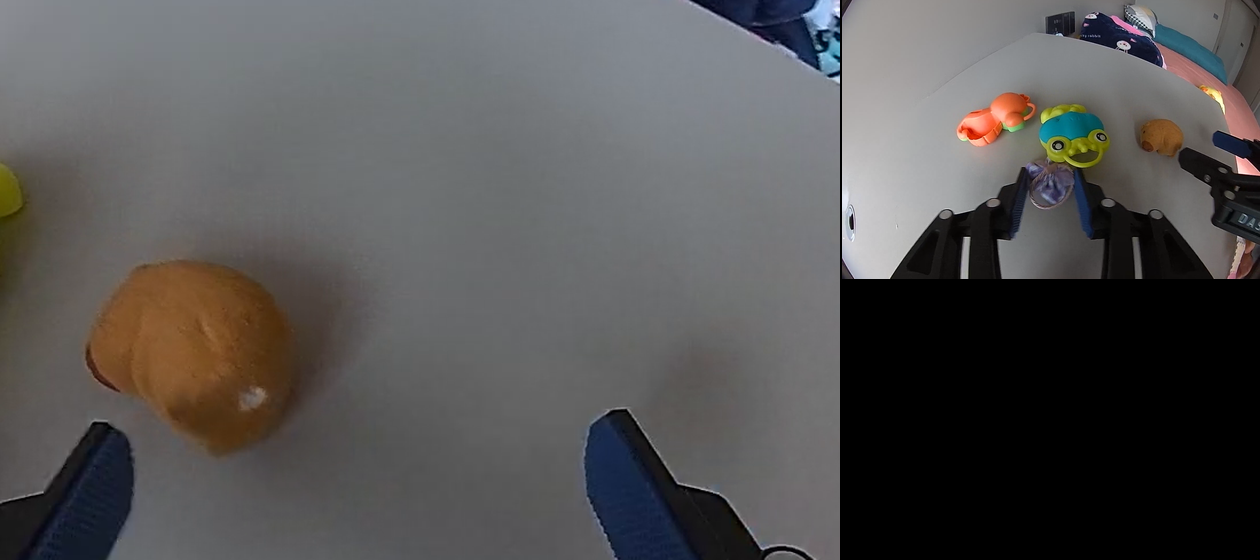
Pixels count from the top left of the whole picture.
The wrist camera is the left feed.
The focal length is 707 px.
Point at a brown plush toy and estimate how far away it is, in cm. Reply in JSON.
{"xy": [198, 351], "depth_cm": 13.0}
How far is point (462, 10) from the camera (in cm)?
24.3
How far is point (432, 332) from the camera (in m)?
0.163
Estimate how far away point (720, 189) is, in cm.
18.6
